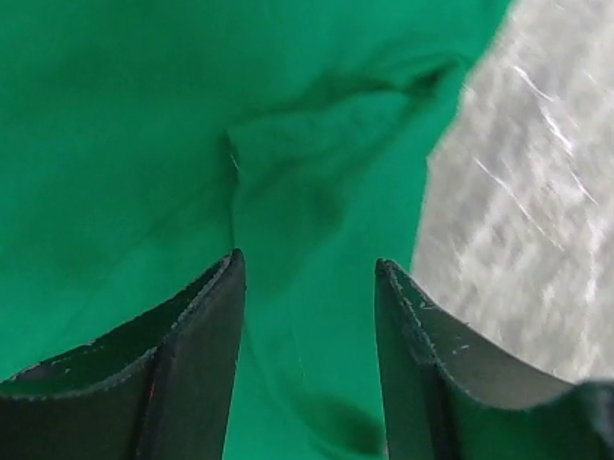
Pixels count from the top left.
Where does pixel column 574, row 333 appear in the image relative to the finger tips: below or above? In the image, pixel column 574, row 333 is below the finger tips.
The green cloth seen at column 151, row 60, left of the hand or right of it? The answer is left.
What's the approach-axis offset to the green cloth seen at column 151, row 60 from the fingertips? Approx. 0.04 meters.
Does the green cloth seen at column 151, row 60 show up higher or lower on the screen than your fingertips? The green cloth seen at column 151, row 60 is higher in the photo.
